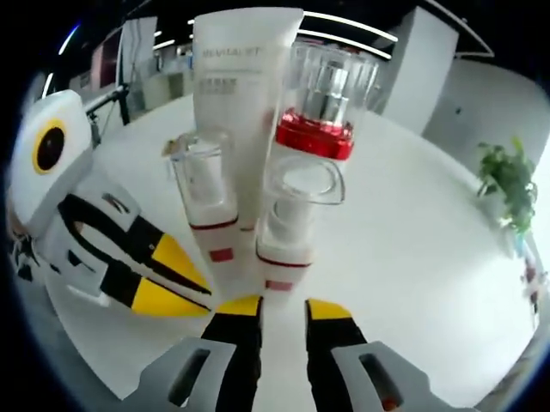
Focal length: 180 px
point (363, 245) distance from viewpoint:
20 cm
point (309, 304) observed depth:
9 cm
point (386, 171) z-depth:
33 cm
